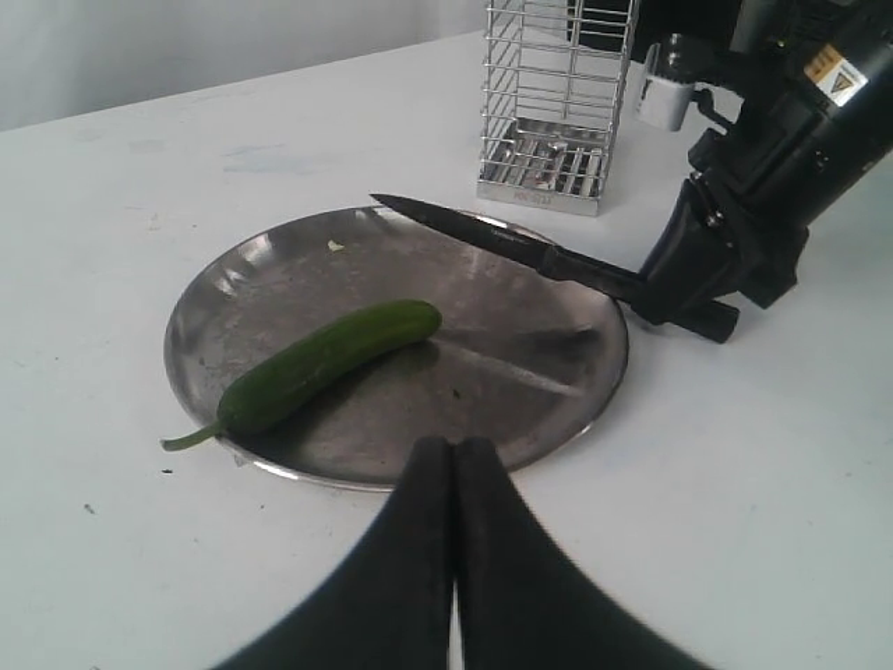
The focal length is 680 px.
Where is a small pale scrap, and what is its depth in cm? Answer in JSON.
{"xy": [335, 246], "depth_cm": 45.8}
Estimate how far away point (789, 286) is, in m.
0.36
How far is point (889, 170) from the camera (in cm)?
64.3
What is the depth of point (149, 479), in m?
0.31
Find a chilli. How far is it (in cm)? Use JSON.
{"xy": [327, 362], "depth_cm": 35.5}
